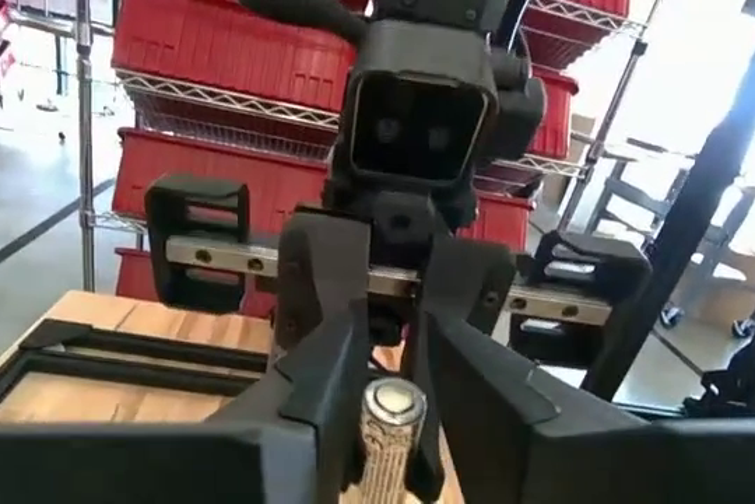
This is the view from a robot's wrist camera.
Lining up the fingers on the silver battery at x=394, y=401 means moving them 0.0in to the left and 0.4in down.
